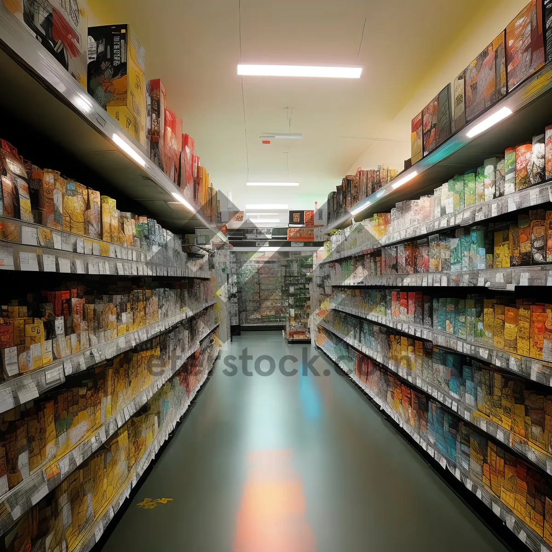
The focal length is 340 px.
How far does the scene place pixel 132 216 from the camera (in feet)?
7.88

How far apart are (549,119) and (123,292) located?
2611 millimetres

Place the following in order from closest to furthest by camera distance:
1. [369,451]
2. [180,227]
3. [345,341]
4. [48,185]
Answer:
[48,185], [369,451], [180,227], [345,341]

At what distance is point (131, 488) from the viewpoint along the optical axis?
2.10 meters

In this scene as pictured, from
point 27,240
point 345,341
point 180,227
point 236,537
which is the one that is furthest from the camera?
point 345,341

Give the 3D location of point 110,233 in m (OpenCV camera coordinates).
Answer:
(-0.93, -0.24, 1.92)

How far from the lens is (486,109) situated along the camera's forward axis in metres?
1.74

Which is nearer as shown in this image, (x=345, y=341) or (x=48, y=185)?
(x=48, y=185)

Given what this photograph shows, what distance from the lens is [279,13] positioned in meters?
3.28

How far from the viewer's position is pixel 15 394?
3.66ft

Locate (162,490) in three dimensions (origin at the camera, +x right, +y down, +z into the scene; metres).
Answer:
(-0.80, 1.51, 2.41)

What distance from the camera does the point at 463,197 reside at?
226 centimetres

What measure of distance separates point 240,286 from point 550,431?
9286 millimetres

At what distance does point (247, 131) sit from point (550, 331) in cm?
555

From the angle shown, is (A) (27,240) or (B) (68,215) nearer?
(A) (27,240)

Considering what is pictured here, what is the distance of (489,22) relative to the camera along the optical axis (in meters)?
3.16

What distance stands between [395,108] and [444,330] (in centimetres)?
399

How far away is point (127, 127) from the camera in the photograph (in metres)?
1.87

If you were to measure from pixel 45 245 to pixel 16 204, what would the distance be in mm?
167

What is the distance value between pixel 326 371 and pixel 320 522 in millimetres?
3501

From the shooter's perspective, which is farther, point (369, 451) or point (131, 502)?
point (369, 451)

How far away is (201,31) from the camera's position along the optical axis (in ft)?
11.6

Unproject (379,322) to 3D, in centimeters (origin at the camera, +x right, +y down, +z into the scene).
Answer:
(109, 49, 363)
